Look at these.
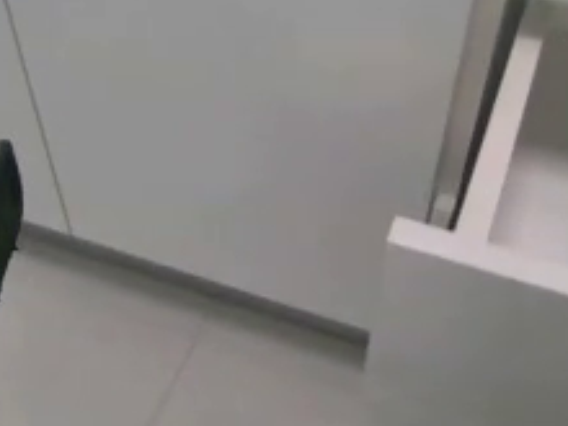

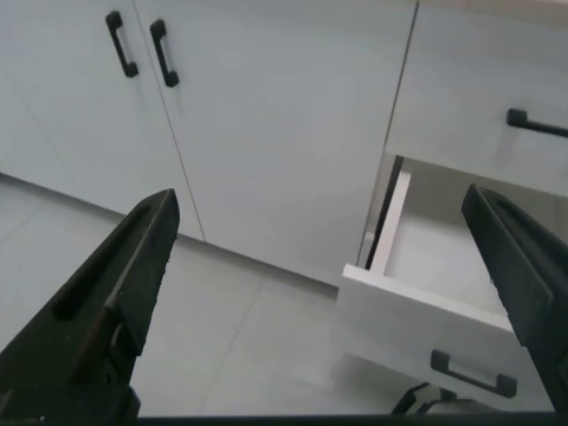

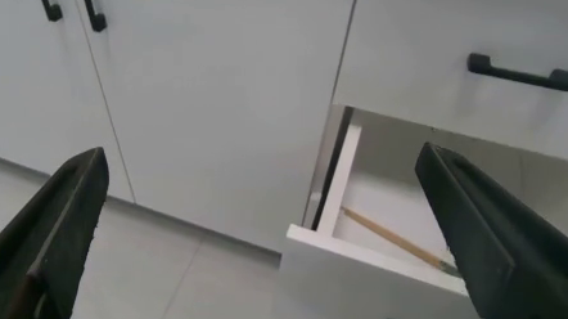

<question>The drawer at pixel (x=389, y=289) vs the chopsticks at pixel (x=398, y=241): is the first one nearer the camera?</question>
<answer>yes</answer>
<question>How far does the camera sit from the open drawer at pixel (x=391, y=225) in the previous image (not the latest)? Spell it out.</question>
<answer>fifty-three centimetres</answer>
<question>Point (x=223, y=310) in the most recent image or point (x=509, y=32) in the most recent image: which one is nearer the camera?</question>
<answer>point (x=509, y=32) in the most recent image</answer>
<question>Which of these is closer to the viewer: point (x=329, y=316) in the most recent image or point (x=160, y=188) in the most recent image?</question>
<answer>point (x=329, y=316) in the most recent image</answer>
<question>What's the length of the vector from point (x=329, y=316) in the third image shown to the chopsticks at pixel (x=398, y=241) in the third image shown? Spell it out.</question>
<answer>seventeen centimetres</answer>
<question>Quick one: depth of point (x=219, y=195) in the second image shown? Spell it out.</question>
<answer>seventy-eight centimetres</answer>
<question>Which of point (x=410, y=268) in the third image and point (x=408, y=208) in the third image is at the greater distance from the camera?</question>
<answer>point (x=408, y=208) in the third image</answer>
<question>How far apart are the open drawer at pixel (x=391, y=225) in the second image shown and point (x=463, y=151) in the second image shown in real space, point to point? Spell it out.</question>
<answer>thirteen centimetres</answer>
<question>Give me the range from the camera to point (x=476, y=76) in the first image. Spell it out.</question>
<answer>fifty-seven centimetres</answer>
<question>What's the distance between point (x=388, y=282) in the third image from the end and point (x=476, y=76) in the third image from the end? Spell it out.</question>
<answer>twenty centimetres</answer>
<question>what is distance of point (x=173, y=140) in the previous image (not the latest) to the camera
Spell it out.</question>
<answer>seventy-two centimetres</answer>
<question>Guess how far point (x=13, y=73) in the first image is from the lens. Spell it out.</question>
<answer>seventy-five centimetres</answer>
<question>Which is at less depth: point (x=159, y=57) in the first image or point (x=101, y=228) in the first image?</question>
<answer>point (x=159, y=57) in the first image</answer>
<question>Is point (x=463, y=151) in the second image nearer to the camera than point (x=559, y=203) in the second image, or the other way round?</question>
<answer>point (x=463, y=151) in the second image</answer>
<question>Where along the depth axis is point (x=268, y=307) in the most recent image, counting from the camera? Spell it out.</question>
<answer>eighty-eight centimetres</answer>
